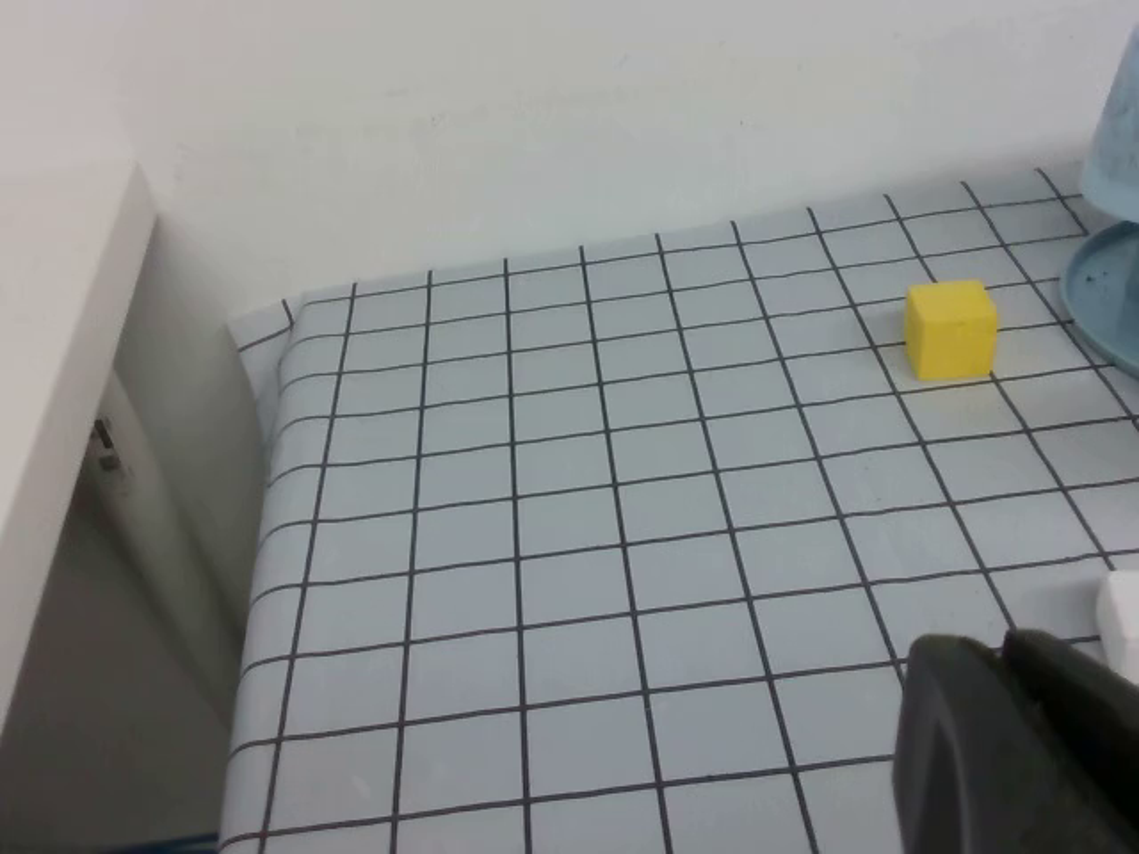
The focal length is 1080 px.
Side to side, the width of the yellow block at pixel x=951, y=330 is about 5 cm.
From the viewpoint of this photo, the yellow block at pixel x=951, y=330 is 56 cm away.
